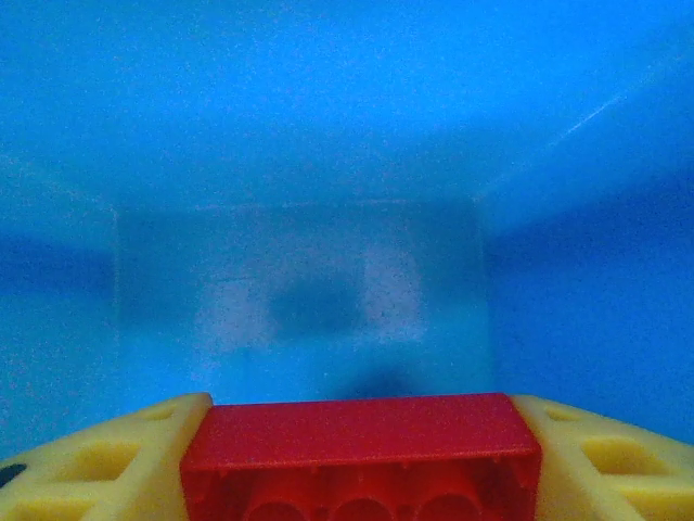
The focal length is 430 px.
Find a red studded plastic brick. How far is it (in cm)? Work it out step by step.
Location: (357, 434)
Opposite edges: (183, 457), (541, 457)
Size in the image = 541 - 183 = 358 px
Actual size ≈ 6.0 cm
Depth = focal length * actual size / size in the image = 430 * 6.0 / 358 = 7.2 cm
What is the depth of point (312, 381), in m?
0.140
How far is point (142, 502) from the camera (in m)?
0.061
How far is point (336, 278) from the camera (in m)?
0.143
